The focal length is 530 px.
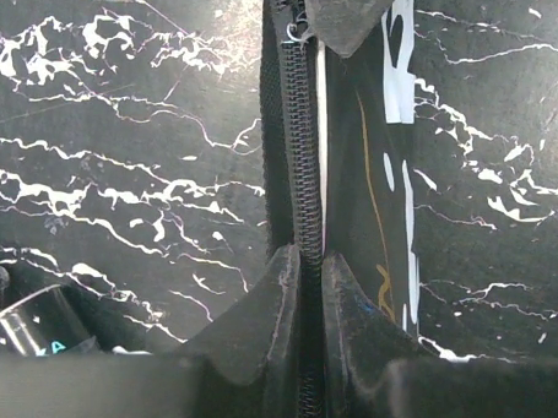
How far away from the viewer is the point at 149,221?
411mm

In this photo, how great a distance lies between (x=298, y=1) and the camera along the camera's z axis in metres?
0.140

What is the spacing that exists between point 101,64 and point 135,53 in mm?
30

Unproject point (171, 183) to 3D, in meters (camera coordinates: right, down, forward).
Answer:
(-0.078, -0.019, 0.398)

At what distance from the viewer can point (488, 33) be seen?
309 millimetres

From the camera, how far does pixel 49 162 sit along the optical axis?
1.416ft

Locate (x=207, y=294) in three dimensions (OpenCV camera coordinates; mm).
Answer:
(-52, 64, 405)

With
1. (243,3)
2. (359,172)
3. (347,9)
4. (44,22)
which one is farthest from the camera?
(44,22)

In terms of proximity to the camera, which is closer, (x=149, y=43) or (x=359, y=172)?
(x=359, y=172)

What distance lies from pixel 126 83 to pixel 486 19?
0.252 metres

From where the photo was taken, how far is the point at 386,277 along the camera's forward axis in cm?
19.2

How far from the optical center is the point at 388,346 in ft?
0.268

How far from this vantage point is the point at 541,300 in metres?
0.326

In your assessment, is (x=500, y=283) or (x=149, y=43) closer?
(x=500, y=283)

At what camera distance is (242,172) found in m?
0.378

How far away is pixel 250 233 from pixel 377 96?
205 millimetres

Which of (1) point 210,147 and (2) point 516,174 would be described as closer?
(2) point 516,174

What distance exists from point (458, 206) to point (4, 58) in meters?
0.362

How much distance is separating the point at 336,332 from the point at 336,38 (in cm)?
7.5

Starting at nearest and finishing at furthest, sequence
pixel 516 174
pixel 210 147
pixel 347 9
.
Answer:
pixel 347 9 → pixel 516 174 → pixel 210 147

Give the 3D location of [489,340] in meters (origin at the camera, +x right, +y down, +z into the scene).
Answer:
(0.139, 0.086, 0.341)

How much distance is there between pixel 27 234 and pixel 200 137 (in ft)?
0.588

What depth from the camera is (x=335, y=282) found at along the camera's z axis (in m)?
0.116
